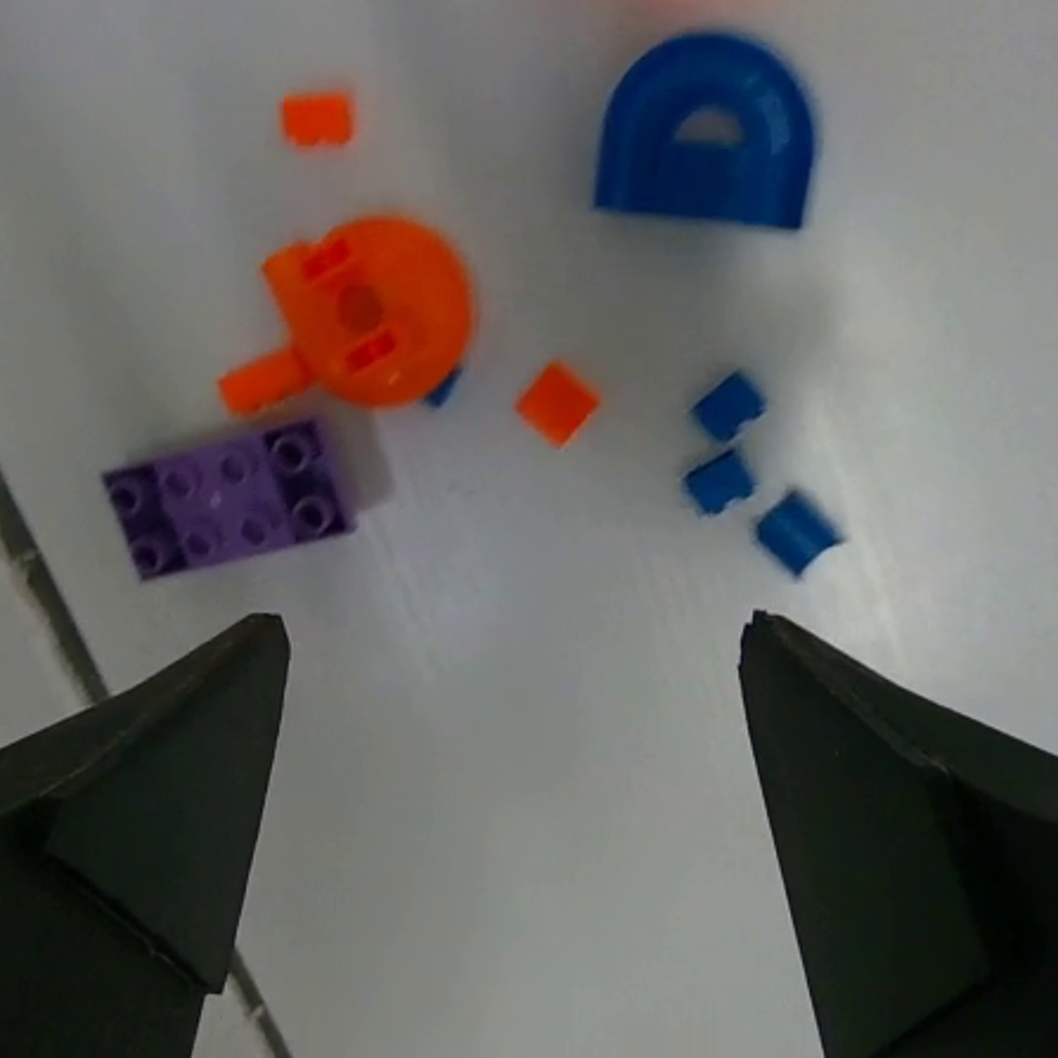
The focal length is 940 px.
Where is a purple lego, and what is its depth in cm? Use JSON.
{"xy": [244, 495], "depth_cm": 23.4}
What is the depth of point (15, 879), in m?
0.069
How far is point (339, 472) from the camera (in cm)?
23.3
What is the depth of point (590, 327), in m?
0.228
